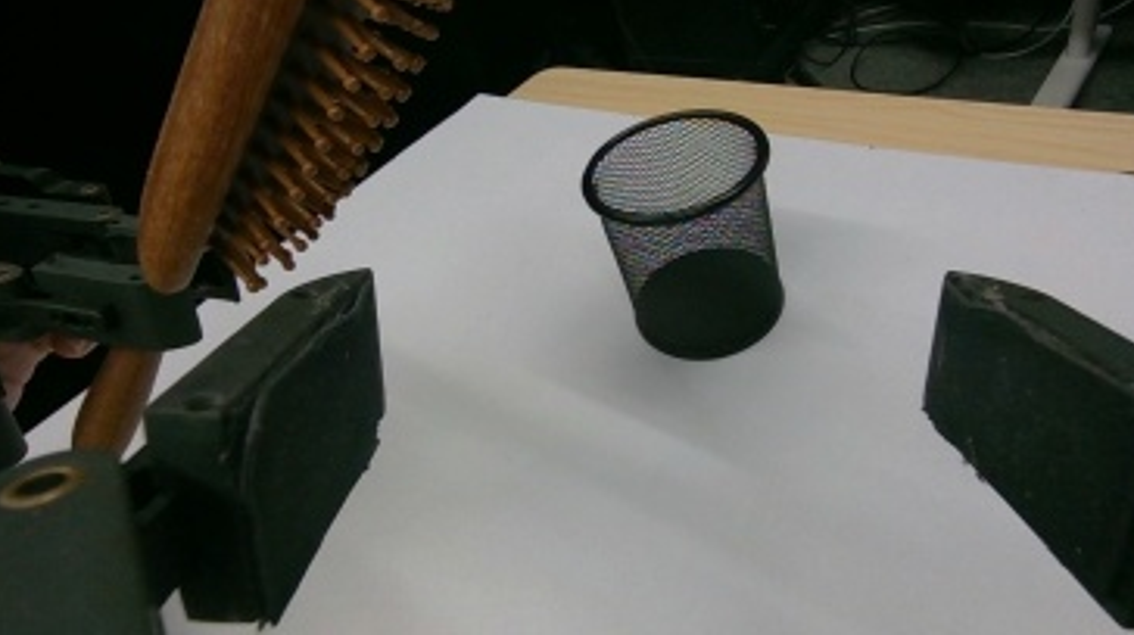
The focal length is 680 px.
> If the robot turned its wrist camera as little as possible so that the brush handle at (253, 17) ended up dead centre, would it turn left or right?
left
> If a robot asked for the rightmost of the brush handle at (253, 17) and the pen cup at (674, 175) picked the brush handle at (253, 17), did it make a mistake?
yes
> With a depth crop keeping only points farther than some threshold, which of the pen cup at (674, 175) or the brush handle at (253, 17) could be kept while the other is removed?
the pen cup
